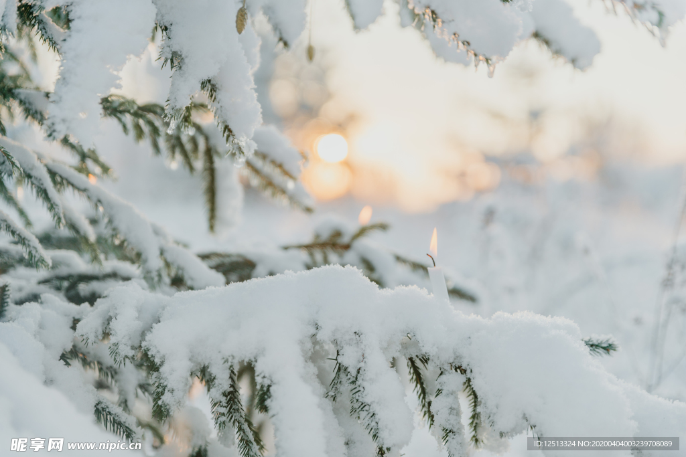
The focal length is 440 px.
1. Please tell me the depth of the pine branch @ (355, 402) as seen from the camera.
about 310mm
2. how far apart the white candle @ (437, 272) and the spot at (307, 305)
about 108mm
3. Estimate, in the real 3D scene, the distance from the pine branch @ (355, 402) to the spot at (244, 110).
about 238mm
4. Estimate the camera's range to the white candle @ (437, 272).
about 352mm
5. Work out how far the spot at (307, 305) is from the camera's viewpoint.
about 328mm
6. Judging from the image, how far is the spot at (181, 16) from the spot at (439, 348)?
about 317mm
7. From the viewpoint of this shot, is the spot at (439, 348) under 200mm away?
no
